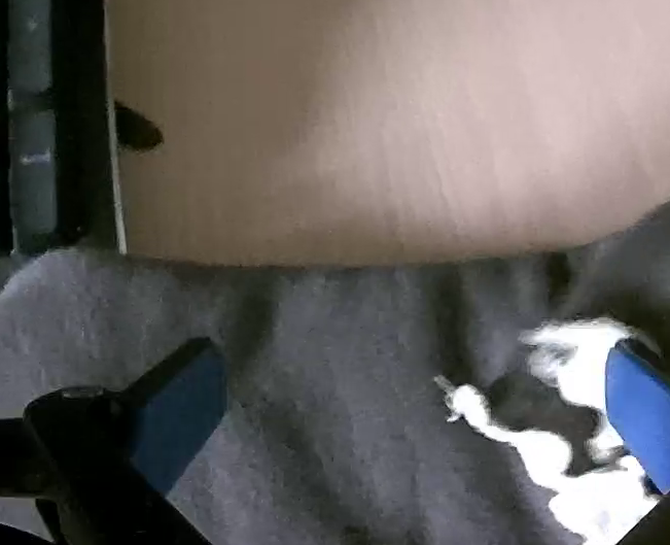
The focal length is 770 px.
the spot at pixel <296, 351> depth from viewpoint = 19 cm.
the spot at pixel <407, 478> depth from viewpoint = 17 cm.
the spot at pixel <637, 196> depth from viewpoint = 23 cm.
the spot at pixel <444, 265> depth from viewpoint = 21 cm.
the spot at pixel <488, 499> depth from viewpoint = 17 cm.
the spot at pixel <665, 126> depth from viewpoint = 24 cm.
